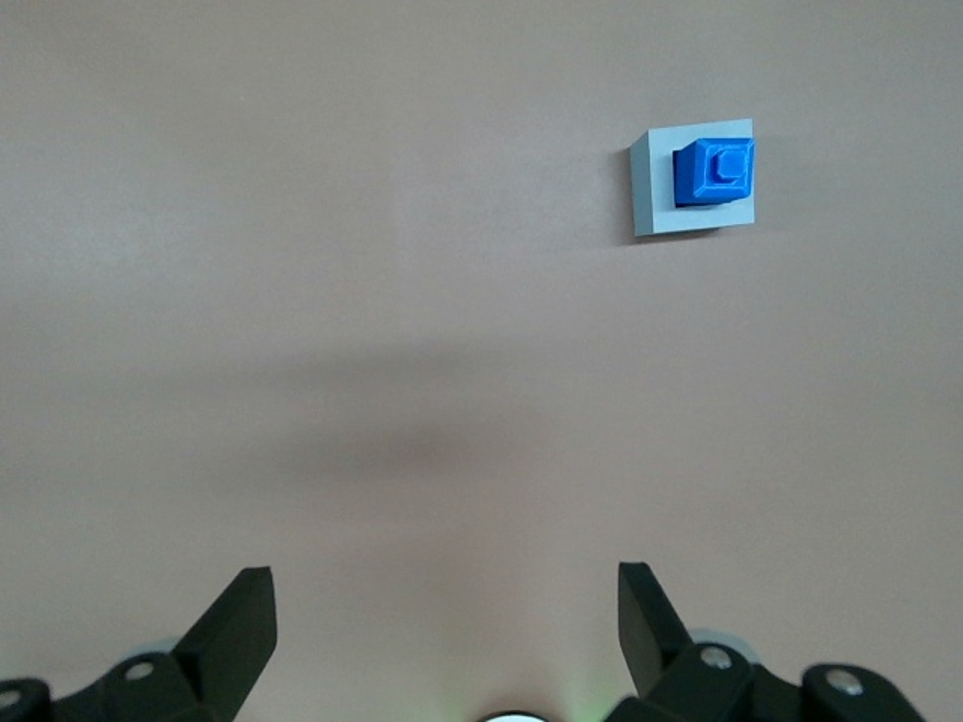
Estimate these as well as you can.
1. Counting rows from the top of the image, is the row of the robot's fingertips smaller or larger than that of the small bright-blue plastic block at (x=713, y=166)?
The row number is larger for the robot's fingertips.
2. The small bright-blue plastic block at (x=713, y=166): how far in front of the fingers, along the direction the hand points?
About 0.328 m along the axis.
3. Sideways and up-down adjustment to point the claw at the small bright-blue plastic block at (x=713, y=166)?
Translate 0.187 m right and 0.169 m up.
